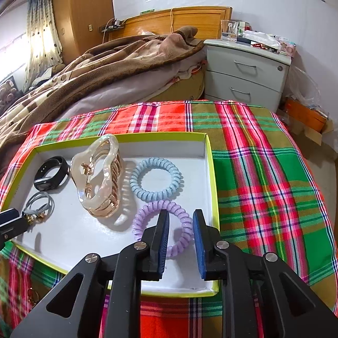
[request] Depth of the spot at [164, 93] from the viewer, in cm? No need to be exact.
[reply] 62 cm
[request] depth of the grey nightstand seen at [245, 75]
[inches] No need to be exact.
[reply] 22 in
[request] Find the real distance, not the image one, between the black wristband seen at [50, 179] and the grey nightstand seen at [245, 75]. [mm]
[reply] 772 mm
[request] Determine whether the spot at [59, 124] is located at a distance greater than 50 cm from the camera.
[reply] no
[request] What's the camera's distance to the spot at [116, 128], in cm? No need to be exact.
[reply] 23 cm
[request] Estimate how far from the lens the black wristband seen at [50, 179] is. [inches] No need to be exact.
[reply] 7 in
